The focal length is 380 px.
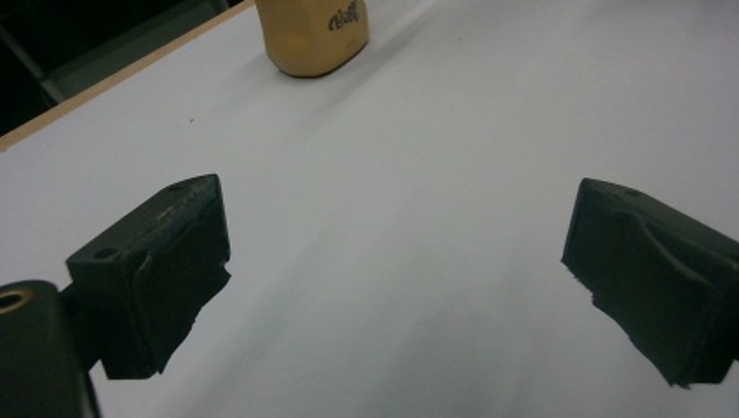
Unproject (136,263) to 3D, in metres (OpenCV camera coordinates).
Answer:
(-0.042, 0.010, 0.067)

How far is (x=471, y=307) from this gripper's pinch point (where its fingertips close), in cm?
5.4

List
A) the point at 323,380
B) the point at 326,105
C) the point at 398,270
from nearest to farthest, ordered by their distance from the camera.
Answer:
the point at 323,380, the point at 398,270, the point at 326,105

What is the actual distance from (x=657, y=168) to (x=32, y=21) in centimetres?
173.1

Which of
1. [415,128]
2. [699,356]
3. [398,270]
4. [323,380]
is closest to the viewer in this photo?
[699,356]

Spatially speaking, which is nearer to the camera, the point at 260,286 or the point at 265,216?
the point at 260,286

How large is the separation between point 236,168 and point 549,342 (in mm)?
190

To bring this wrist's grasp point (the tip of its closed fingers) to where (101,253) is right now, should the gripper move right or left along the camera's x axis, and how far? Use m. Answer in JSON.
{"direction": "left", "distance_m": 0.057}

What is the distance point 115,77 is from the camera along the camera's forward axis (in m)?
0.431

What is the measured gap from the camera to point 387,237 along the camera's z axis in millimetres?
172

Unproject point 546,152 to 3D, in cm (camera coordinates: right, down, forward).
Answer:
(8.8, -2.8, 18.9)

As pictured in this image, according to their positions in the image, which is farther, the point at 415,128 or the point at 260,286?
the point at 415,128

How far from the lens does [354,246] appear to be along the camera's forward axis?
0.172m

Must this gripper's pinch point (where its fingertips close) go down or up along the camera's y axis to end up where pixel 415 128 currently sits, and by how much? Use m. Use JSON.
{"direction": "up", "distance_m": 0.050}

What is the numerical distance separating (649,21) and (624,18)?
1.5 centimetres

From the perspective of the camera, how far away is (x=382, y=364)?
13.4 centimetres

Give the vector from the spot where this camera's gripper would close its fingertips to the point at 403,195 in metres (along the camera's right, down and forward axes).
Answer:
(0.007, -0.009, 0.076)

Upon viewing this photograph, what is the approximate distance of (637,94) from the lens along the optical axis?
204 millimetres

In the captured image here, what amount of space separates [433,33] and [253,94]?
0.149 m

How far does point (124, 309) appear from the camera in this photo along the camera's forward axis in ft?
0.216

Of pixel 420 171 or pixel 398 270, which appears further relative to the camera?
pixel 420 171

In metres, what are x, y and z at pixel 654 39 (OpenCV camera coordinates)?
(0.180, -0.107, 0.237)

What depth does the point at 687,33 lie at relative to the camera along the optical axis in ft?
0.766

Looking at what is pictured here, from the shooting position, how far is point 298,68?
281 mm

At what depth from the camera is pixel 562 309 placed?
0.134 m

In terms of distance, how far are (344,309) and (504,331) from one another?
61 millimetres

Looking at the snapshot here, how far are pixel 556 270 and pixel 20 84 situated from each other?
1686 millimetres
